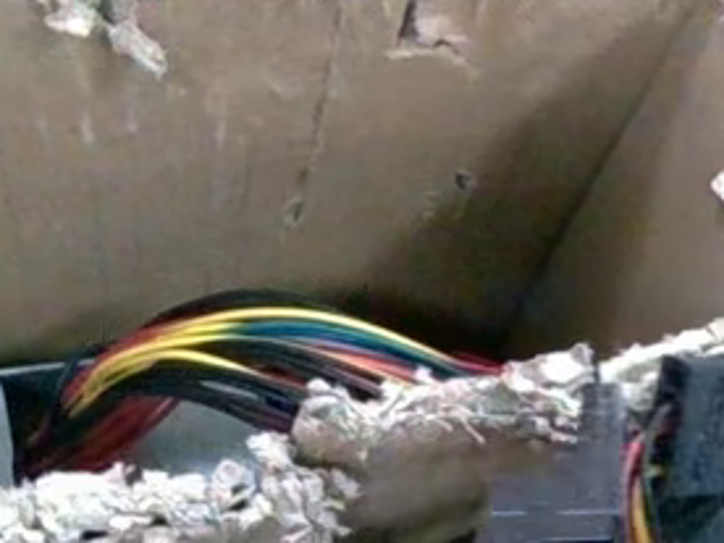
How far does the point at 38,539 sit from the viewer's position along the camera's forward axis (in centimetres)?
15.1

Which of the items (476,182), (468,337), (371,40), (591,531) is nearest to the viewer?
(591,531)

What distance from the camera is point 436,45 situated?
0.723ft

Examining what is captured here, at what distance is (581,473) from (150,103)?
0.118 meters

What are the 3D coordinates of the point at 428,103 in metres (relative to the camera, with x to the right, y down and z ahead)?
(0.014, -0.033, 0.233)

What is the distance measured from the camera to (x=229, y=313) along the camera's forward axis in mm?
236

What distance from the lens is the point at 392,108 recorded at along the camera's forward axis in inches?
9.20

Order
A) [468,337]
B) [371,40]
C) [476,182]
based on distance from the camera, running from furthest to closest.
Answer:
[468,337] > [476,182] > [371,40]

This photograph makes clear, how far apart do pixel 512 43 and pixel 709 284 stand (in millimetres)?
59

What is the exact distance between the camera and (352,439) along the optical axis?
163 millimetres

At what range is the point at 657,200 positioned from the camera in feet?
0.780

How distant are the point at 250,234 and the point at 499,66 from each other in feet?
0.227

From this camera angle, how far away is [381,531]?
0.616ft

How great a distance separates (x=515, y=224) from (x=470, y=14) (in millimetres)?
78

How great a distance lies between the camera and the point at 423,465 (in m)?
0.173

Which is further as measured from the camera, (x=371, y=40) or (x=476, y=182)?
(x=476, y=182)

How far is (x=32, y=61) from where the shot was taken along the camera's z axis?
0.203 m

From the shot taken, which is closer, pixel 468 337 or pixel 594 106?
pixel 594 106

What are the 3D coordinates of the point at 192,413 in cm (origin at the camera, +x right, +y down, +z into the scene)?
(-3.4, 2.9, 24.4)

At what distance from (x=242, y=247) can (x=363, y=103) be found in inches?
2.08

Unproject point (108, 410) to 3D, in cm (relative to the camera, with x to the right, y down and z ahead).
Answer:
(-4.8, 2.8, 23.7)
